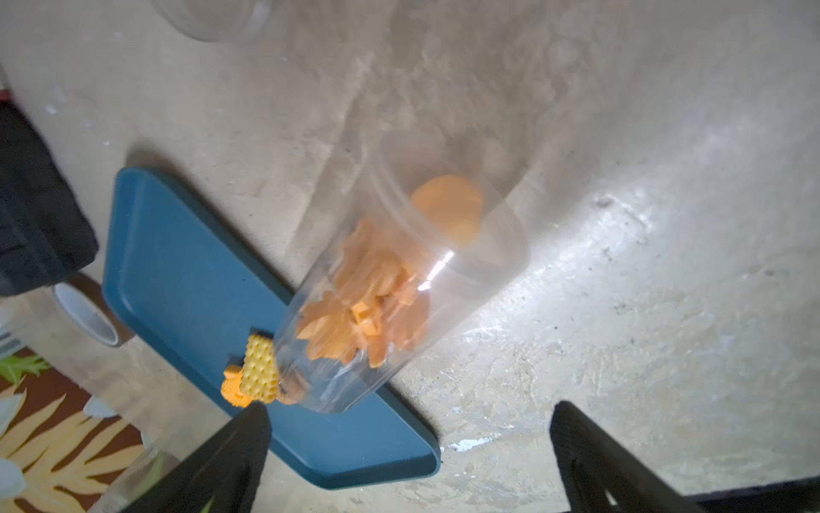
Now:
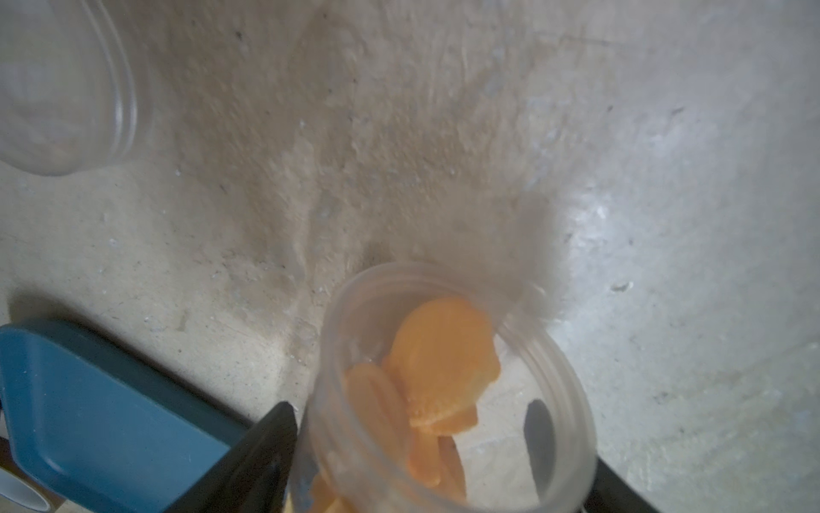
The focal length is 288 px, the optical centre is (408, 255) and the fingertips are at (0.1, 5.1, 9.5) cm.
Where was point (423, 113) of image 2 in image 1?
[480, 34]
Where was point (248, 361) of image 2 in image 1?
[303, 231]
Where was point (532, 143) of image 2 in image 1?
[557, 70]
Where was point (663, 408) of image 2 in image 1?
[620, 318]
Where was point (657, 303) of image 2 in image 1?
[629, 221]
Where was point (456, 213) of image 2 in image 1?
[489, 121]
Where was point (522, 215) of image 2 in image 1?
[539, 130]
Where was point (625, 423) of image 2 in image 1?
[588, 327]
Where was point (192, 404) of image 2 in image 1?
[253, 260]
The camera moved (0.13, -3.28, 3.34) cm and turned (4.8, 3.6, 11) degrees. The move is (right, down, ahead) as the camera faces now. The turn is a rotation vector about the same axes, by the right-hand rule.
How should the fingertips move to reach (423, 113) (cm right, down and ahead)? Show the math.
Match in image 1: (480, 34)
Lens distortion: small, but non-square pixels can throw off triangulation
Depth by eye ≈ 7.8 cm
Right of the camera ≈ 0.4 cm
Down from the camera ≈ -3.6 cm
Offset = (right, down, depth) − fingertips = (0.4, -3.6, 7.8) − (0.1, 5.1, 9.5) = (0.3, -8.7, -1.7) cm
Would the fingertips close on that exact spot? no
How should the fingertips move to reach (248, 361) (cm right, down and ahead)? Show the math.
Match in image 1: (303, 231)
Lens distortion: small, but non-square pixels can throw off triangulation
Depth by eye ≈ 13.8 cm
Right of the camera ≈ -7.7 cm
Down from the camera ≈ 4.7 cm
Offset = (right, down, depth) − fingertips = (-7.7, 4.7, 13.8) − (0.1, 5.1, 9.5) = (-7.8, -0.4, 4.3) cm
Would the fingertips close on that exact spot? no
